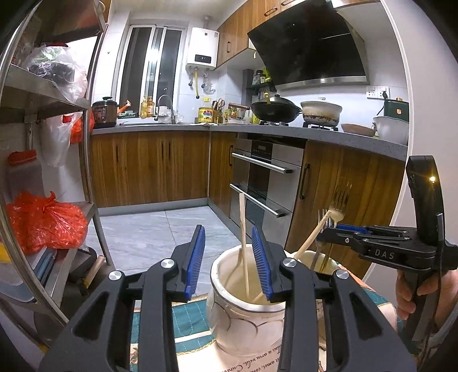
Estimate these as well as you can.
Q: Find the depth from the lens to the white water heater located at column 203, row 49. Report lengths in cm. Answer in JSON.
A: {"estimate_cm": 155.4}
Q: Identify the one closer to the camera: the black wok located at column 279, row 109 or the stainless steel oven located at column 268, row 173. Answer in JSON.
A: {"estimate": "stainless steel oven"}
